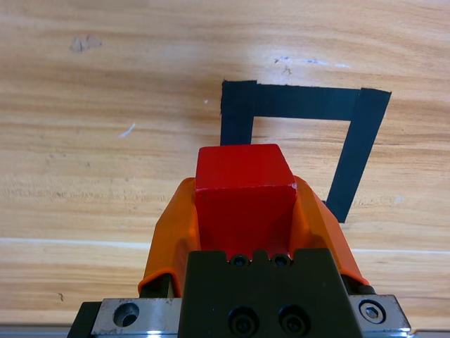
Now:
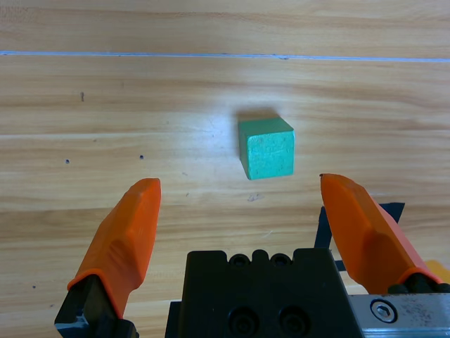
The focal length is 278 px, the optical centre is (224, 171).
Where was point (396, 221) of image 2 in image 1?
[374, 132]
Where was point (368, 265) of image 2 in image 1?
on the gripper
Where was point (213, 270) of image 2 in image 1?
on the gripper
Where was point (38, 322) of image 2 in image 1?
out of view
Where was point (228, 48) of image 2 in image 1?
out of view
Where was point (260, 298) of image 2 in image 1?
on the gripper
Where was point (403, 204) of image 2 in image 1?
[388, 94]
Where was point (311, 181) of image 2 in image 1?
[194, 15]
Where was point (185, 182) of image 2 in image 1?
out of view
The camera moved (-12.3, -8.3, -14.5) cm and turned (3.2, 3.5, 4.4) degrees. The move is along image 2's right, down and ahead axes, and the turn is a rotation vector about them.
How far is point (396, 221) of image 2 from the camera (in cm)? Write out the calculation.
Same point in image 1: (374, 132)
Lens distortion: small
Without the rotation = (374, 132) rotated by (-3.2, -3.5, -4.4) degrees = (349, 138)
Shift in y = 138 - 221 = -83 px
Pixels from centre = 138 - 171 = -33 px
Depth = (focal length * move down - pixels from centre * move ahead) / shift = (278 * (-8.3) - (-33) * (-14.5)) / (-83) = (-2307.4 - 478.5) / (-83) = -2785.9 / (-83) = 33.6 cm
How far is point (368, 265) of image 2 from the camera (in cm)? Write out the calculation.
Same point in image 1: it moves with the camera, so can't triangulate
Depth by eye ≈ 9.8 cm
